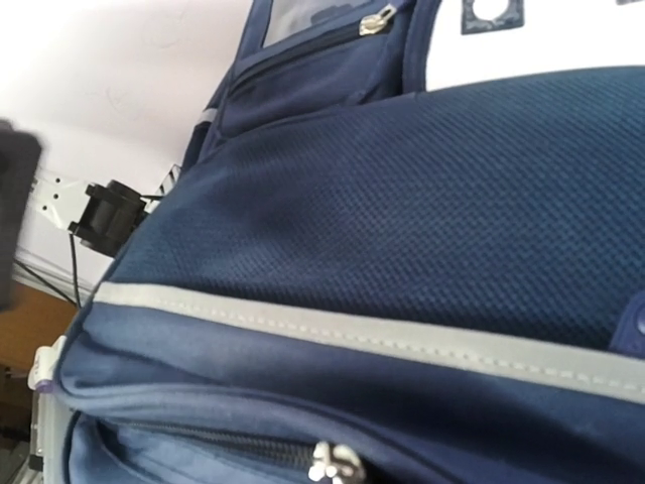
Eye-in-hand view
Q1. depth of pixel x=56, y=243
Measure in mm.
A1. roughly 816 mm

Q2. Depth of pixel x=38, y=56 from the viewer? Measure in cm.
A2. roughly 68.4 cm

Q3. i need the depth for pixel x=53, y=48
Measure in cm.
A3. roughly 68.3 cm

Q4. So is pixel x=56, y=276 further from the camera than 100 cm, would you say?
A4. no

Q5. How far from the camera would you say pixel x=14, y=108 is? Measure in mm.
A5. roughly 721 mm

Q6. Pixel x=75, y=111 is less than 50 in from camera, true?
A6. yes

